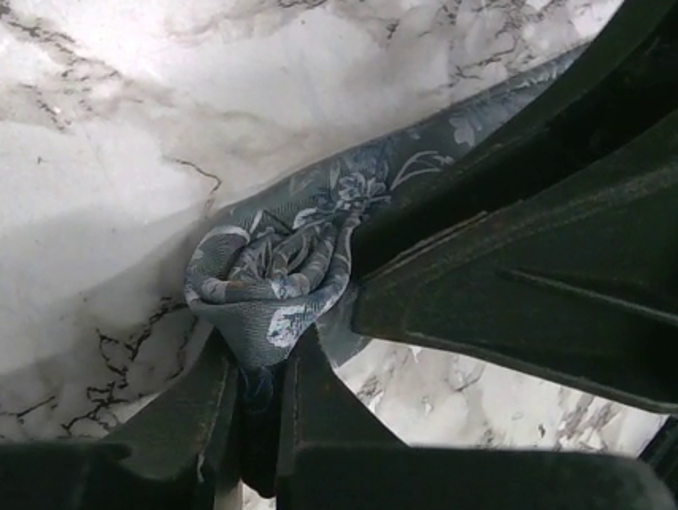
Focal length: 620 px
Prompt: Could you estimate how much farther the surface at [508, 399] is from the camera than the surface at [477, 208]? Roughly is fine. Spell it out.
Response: twelve centimetres

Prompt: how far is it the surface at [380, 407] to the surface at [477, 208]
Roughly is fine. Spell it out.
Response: nine centimetres

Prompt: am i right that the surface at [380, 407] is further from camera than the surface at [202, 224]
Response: yep

